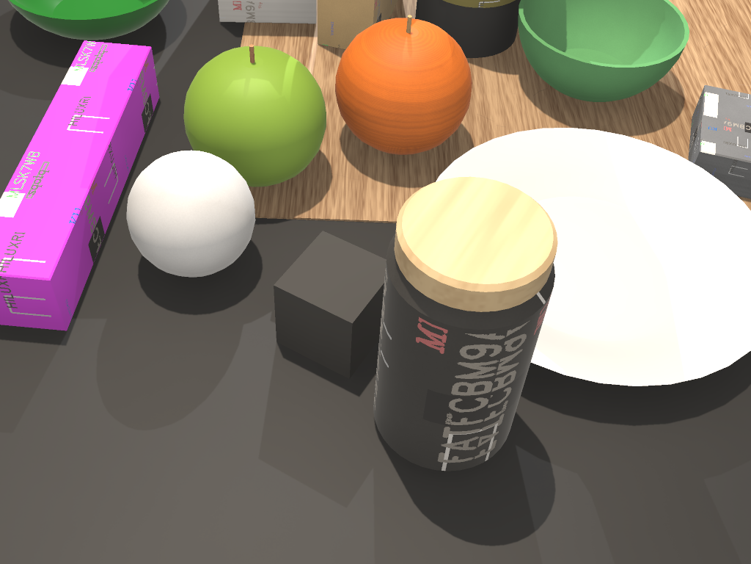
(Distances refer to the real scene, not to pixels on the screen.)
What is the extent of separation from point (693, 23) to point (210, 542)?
1.754ft

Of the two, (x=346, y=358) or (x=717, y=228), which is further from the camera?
(x=717, y=228)

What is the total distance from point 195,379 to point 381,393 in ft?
0.333

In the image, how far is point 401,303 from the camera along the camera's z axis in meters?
0.338

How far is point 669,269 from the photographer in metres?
0.497

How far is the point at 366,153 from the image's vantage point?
0.557 meters

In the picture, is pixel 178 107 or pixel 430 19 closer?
pixel 178 107

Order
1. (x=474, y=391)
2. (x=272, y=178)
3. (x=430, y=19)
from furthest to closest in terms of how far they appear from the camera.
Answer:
(x=430, y=19) > (x=272, y=178) > (x=474, y=391)

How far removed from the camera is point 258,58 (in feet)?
1.604

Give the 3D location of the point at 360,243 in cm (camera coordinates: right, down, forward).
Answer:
(-0.9, -2.2, 50.5)

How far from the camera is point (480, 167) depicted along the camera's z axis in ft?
1.721

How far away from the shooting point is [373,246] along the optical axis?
19.86 inches

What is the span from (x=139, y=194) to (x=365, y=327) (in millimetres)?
132

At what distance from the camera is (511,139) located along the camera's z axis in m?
0.538

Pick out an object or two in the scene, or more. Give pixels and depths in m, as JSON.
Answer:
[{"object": "plate", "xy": [630, 255], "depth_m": 0.503}, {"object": "cube", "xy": [331, 303], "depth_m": 0.416}]

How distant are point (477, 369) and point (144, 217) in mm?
192

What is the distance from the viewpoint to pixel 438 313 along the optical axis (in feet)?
1.077

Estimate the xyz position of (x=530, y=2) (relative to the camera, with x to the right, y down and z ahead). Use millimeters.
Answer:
(107, -193, 609)
